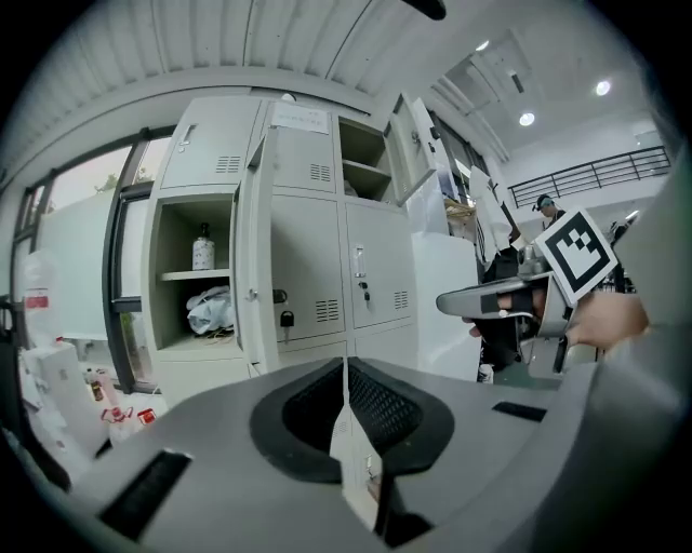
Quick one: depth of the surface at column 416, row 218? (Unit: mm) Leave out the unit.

765

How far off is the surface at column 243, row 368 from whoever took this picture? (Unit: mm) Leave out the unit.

369

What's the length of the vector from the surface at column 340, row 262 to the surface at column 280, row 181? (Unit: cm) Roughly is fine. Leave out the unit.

31

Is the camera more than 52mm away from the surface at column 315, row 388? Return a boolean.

true

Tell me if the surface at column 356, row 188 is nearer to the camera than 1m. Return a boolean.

true

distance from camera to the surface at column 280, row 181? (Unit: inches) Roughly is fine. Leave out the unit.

17

